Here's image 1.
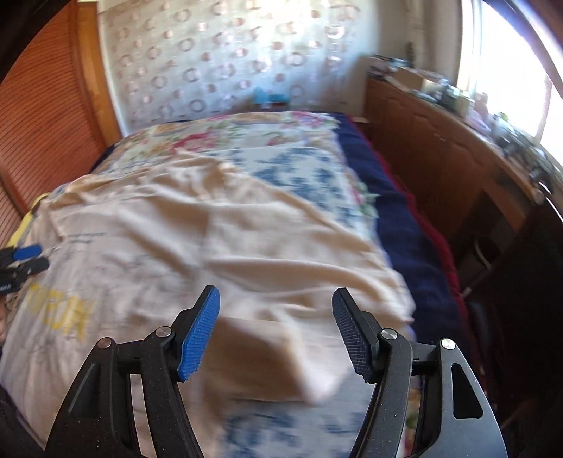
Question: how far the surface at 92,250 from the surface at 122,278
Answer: about 8.3 cm

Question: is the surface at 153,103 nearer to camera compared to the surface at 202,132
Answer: nope

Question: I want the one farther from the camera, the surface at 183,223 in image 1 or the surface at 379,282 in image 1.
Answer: the surface at 183,223 in image 1

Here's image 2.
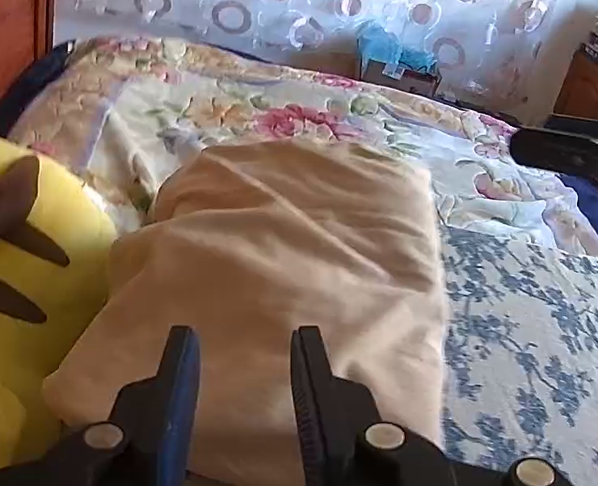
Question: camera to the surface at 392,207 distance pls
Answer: about 29.4 cm

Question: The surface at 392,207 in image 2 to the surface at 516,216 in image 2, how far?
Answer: about 82.0 cm

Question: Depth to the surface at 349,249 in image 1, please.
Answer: about 18.4 cm

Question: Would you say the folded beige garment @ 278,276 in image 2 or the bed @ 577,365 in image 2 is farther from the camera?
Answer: the bed

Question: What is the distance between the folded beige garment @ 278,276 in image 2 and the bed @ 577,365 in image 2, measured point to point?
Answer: about 22.4 cm

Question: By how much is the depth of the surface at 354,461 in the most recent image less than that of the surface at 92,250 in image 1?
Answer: 11.7 cm

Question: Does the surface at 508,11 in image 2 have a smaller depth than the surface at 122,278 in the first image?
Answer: nope

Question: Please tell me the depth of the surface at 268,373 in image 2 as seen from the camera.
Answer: about 19.9 cm

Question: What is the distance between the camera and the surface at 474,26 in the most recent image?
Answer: about 186.6 cm

